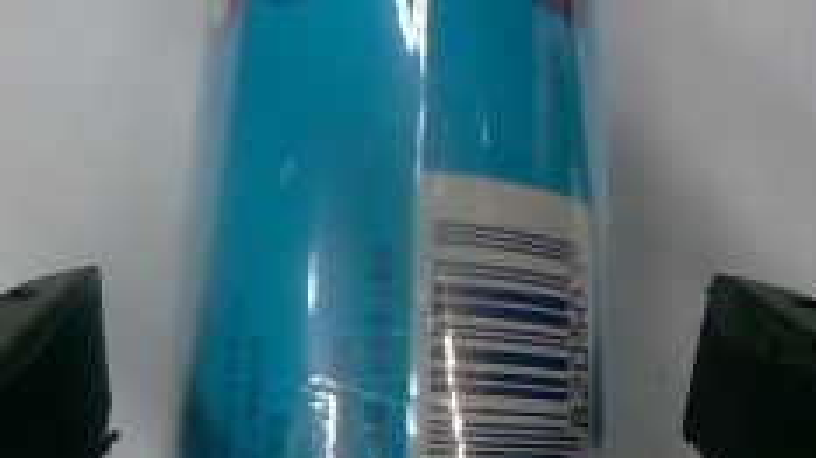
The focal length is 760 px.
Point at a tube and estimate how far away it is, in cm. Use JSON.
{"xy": [393, 295], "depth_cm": 8.1}
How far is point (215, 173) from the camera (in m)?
0.093
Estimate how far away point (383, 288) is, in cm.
8.2
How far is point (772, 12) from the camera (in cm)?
15.1
